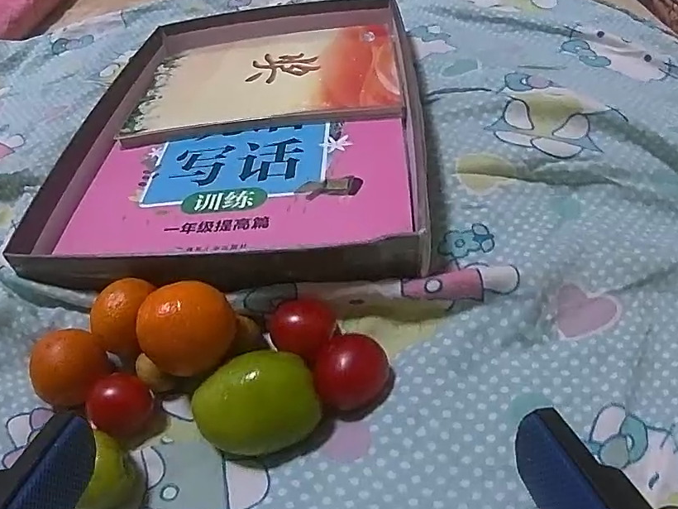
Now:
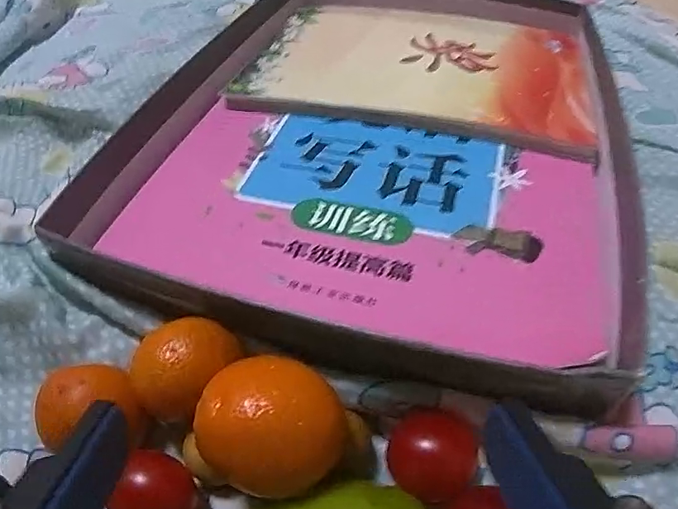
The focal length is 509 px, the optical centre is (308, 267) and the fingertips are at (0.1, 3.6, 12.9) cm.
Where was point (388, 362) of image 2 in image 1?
[258, 272]
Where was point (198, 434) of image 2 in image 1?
[142, 346]
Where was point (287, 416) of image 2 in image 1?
[190, 305]
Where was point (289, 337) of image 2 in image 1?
[189, 273]
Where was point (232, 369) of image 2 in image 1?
[153, 294]
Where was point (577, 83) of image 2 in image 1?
[386, 61]
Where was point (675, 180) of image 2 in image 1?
[471, 110]
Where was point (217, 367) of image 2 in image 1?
[144, 298]
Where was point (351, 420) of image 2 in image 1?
[242, 319]
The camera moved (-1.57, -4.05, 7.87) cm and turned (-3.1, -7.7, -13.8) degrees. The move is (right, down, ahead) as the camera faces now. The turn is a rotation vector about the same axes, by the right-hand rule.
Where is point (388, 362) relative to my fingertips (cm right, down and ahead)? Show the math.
Match in image 1: (258, 272)
Lens distortion: small
Without the rotation = (258, 272) rotated by (3.1, 7.7, 13.8) degrees = (329, 241)
Disparity in y = 241 - 362 = -121 px
Pixels from centre = 241 - 267 = -26 px
Depth = (focal length * move down - pixels from centre * move ahead) / disparity = (509 * (-4.05) - (-26) * 7.87) / (-121) = (-2061.45 - (-204.62)) / (-121) = -1856.83 / (-121) = 15.3 cm
Right of the camera = (x - centre x) * depth / focal length = (388 - 308) * 15.3 / 509 = 2.4 cm
Down from the camera = (y - centre y) * depth / focal length = (362 - 267) * 15.3 / 509 = 2.9 cm
Offset = (right, down, depth) - fingertips = (2.4, 2.9, 15.3) - (0.1, 3.6, 12.9) = (2.3, -0.7, 2.4) cm
Is that point where the fingertips would close? no
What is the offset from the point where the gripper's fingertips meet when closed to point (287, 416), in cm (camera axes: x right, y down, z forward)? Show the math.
Match in image 1: (190, 305)
Lens distortion: small
Without the rotation = (190, 305) rotated by (3.1, 7.7, 13.8) degrees = (258, 257)
Disparity in y = 257 - 416 = -159 px
Pixels from centre = 257 - 267 = -10 px
Depth = (focal length * move down - pixels from centre * move ahead) / disparity = (509 * (-4.05) - (-10) * 7.87) / (-159) = (-2061.45 - (-78.7)) / (-159) = -1982.75 / (-159) = 12.5 cm
Right of the camera = (x - centre x) * depth / focal length = (287 - 308) * 12.5 / 509 = -0.5 cm
Down from the camera = (y - centre y) * depth / focal length = (416 - 267) * 12.5 / 509 = 3.7 cm
Offset = (right, down, depth) - fingertips = (-0.5, 3.7, 12.5) - (0.1, 3.6, 12.9) = (-0.6, 0.1, -0.4) cm
Is that point where the fingertips would close? yes
